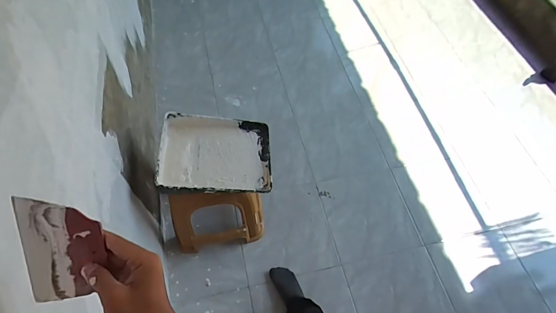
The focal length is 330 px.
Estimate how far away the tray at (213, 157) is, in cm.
108.7
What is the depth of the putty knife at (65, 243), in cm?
36.4
